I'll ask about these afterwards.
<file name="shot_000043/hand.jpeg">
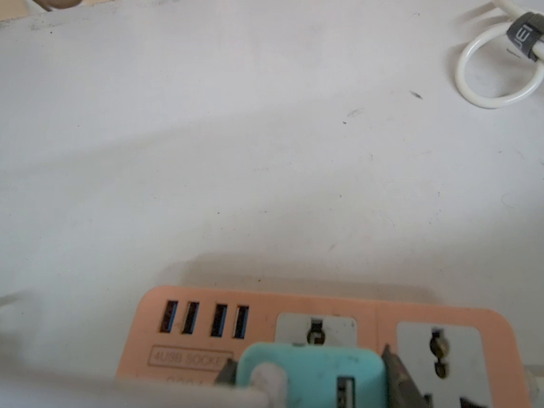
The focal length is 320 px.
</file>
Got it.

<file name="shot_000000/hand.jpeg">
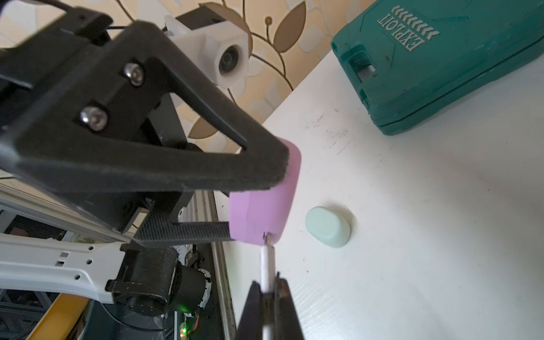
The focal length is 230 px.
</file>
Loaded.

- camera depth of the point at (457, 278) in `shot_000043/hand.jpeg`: 16.2 centimetres
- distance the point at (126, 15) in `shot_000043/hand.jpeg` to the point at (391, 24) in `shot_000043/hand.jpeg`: 28.0 centimetres
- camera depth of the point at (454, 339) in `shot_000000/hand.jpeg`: 19.3 centimetres
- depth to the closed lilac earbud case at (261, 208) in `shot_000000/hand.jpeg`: 9.6 centimetres
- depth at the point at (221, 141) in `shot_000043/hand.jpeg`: 23.5 centimetres
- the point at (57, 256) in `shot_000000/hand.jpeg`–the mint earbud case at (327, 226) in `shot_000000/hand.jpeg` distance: 33.6 centimetres
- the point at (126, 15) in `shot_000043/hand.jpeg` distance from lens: 35.8 centimetres
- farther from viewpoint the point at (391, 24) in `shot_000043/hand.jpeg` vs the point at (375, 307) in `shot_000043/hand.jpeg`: the point at (391, 24) in `shot_000043/hand.jpeg`
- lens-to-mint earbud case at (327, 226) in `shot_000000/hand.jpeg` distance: 28.6 centimetres
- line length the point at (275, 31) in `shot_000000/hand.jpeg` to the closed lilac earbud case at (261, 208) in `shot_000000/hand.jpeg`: 52.0 centimetres
